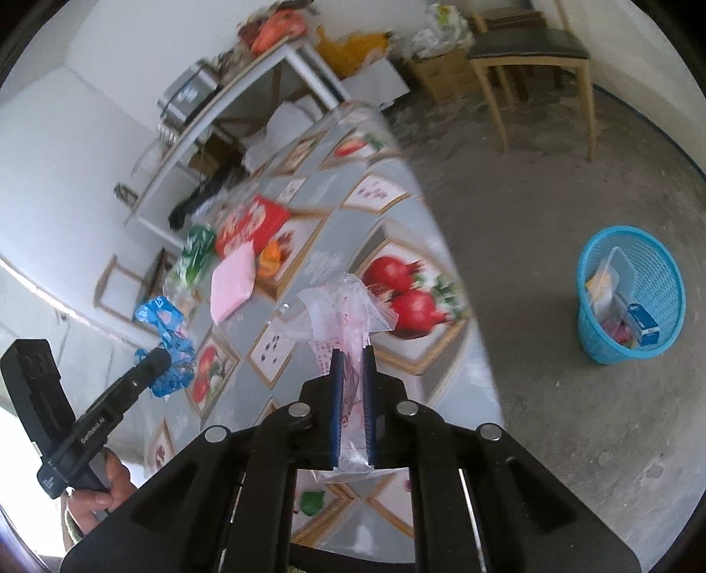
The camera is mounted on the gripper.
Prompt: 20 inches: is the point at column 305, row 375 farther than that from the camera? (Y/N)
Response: N

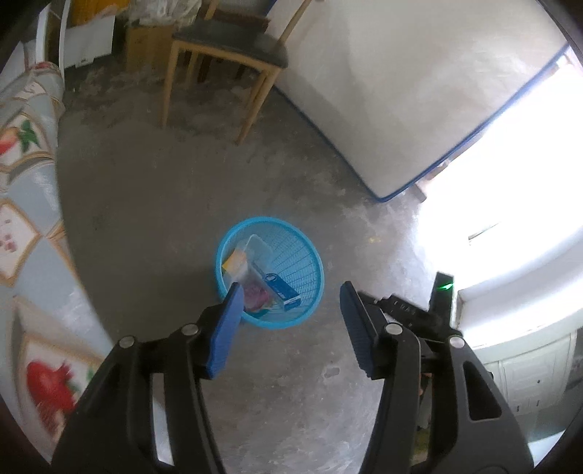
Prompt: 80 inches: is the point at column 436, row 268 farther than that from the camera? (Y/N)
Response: N

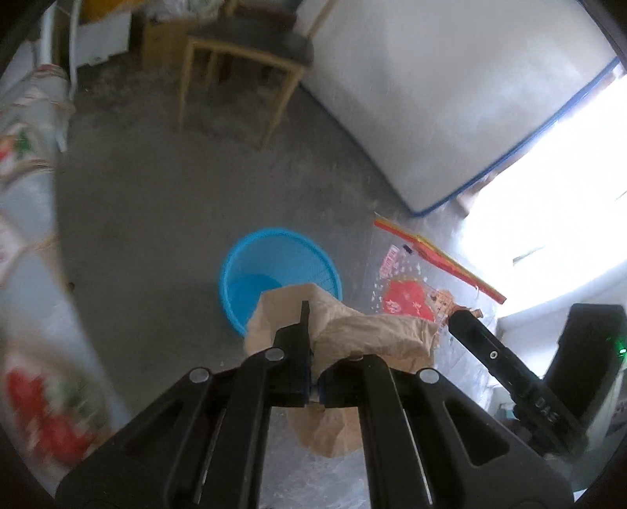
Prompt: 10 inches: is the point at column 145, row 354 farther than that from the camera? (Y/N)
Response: Y

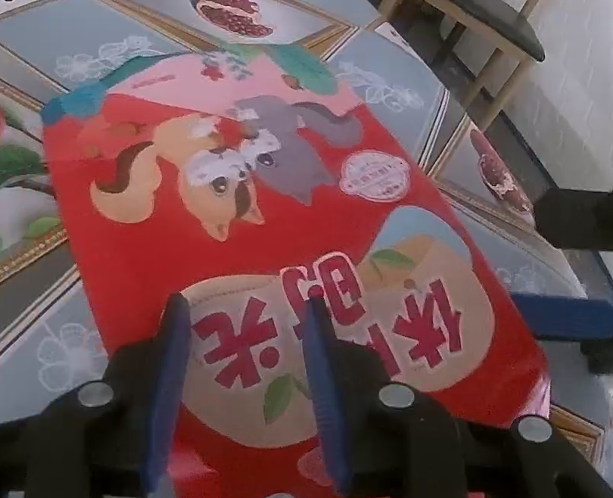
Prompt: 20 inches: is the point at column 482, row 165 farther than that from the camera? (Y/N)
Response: N

